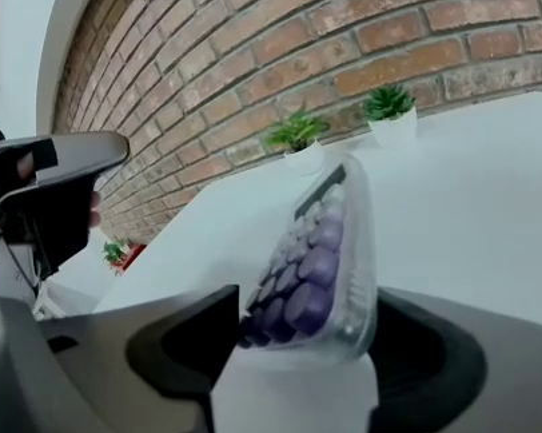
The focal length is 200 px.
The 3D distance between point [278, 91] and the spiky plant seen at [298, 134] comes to 143 mm.
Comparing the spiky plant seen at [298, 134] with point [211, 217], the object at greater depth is point [211, 217].
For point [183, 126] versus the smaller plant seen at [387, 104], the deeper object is point [183, 126].
